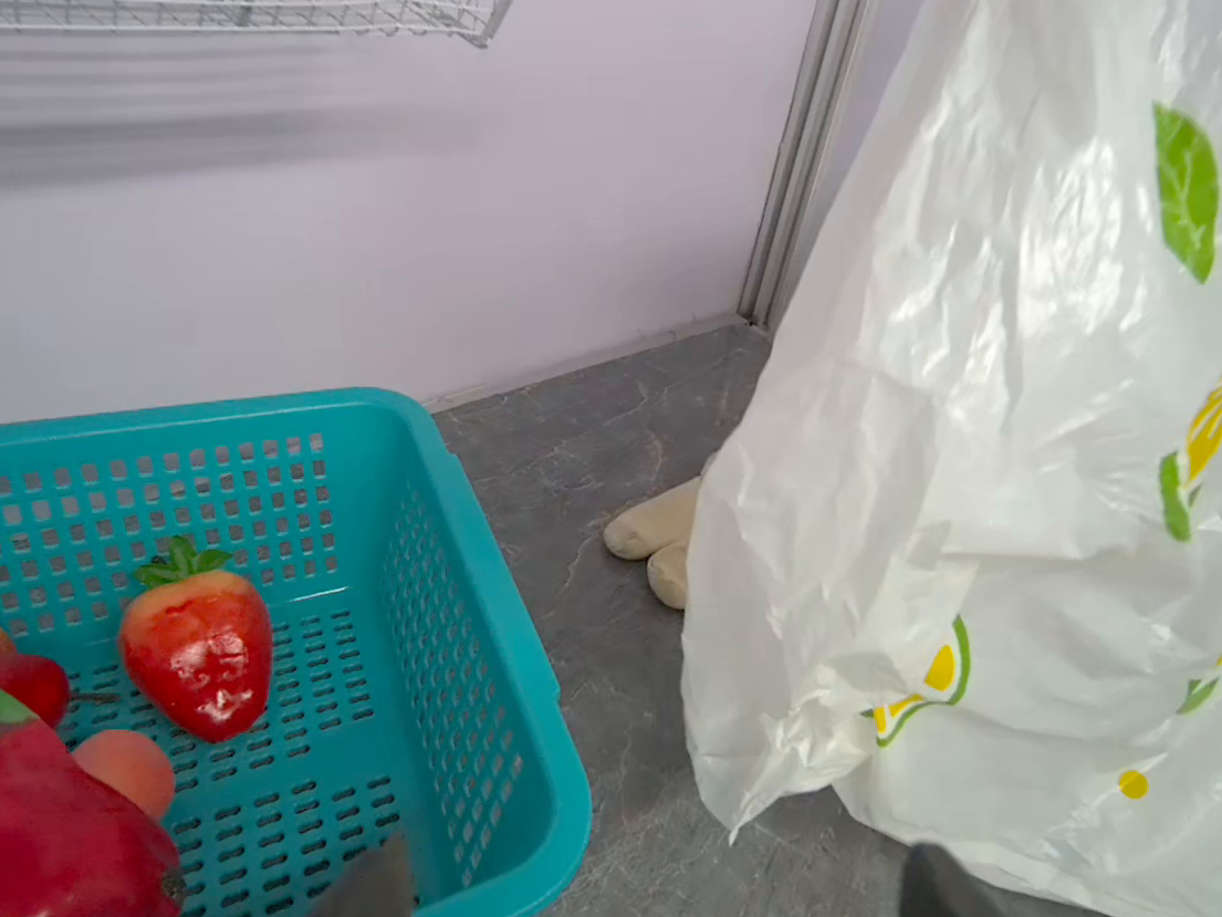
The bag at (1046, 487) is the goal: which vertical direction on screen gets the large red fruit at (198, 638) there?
up
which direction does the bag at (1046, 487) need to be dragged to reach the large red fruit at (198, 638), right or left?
left
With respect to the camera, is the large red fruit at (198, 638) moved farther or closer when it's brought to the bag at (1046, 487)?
closer
